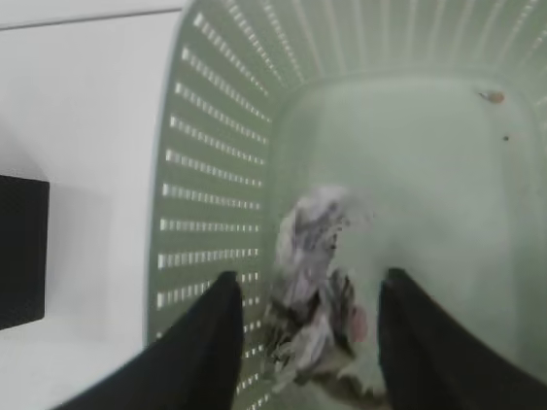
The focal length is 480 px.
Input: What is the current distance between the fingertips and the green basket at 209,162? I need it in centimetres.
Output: 7.7
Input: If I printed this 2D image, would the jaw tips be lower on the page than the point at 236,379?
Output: no
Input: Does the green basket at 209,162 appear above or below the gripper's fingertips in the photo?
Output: above
